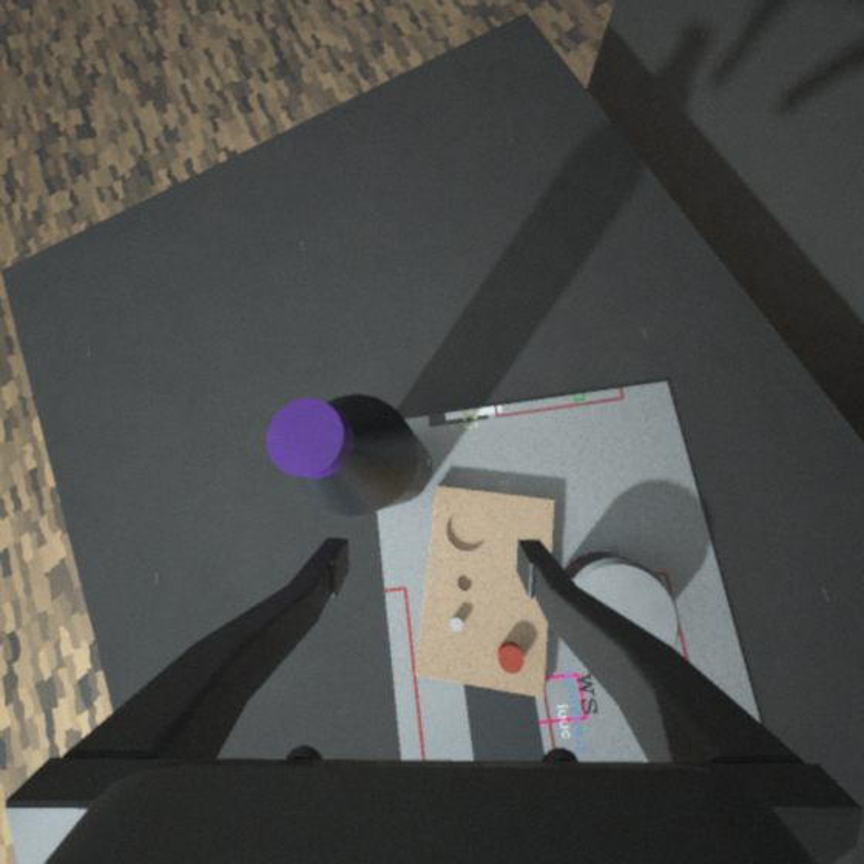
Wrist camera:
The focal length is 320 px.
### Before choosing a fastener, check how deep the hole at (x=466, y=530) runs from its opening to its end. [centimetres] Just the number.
0.3

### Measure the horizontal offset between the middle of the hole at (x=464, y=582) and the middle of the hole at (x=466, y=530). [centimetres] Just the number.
4.4

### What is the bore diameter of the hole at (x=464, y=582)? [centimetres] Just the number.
1.3

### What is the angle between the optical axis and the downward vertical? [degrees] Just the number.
11

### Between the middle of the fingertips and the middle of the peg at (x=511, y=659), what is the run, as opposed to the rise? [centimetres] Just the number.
12.3

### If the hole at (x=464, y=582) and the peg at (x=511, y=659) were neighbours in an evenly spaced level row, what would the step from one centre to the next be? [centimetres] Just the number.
6.6

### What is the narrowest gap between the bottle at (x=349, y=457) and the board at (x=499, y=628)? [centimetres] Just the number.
0.9

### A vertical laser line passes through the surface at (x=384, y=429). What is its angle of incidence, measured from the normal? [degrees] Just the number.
61

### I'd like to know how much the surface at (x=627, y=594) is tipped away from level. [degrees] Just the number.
0

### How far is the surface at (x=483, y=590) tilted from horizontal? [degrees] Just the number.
0

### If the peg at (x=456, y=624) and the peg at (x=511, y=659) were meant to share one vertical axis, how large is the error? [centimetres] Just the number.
5.0

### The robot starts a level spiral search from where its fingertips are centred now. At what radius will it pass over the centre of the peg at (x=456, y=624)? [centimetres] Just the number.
8.8

